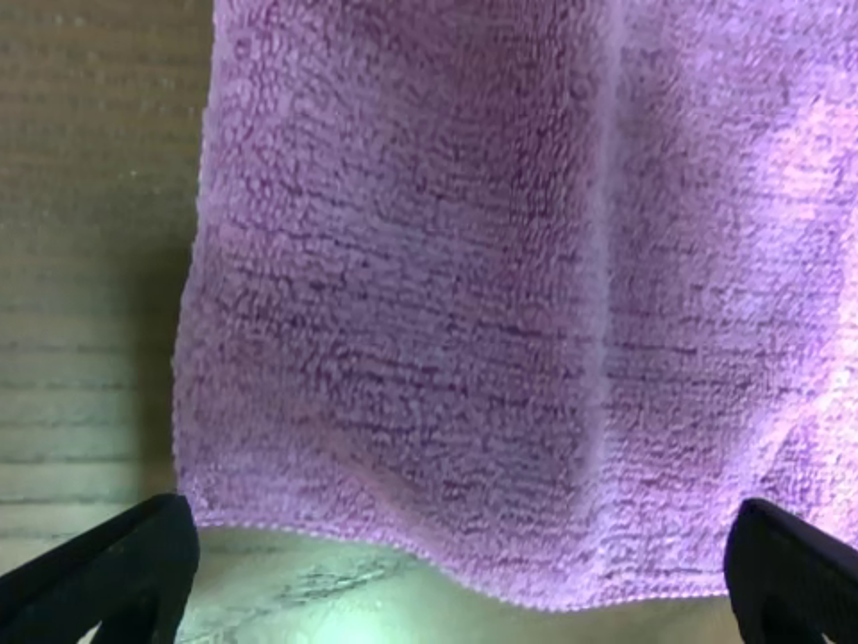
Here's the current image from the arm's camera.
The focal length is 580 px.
What is the current distance between the fingertips and the mauve cloth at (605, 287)? Report lengths in cm. A rough figure will do. Number only.
Answer:
6
